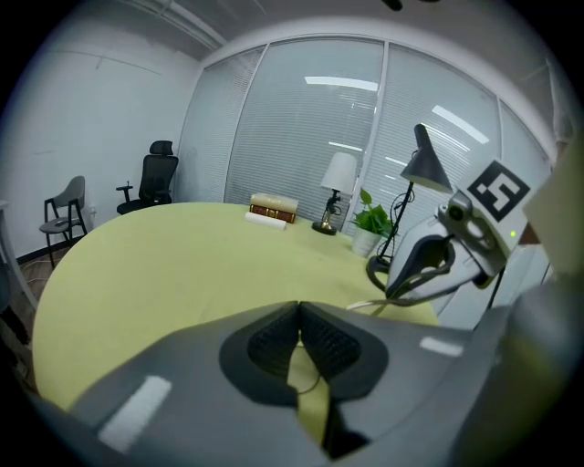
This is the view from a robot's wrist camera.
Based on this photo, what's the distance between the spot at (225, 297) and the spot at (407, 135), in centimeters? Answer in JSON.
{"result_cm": 117.9}
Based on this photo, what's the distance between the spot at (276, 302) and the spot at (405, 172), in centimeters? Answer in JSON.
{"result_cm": 39.4}
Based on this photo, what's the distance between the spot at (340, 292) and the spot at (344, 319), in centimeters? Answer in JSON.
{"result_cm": 21.2}
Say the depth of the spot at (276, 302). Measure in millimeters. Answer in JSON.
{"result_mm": 197}
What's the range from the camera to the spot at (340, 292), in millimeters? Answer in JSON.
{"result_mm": 256}
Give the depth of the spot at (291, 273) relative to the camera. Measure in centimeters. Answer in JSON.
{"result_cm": 28.1}
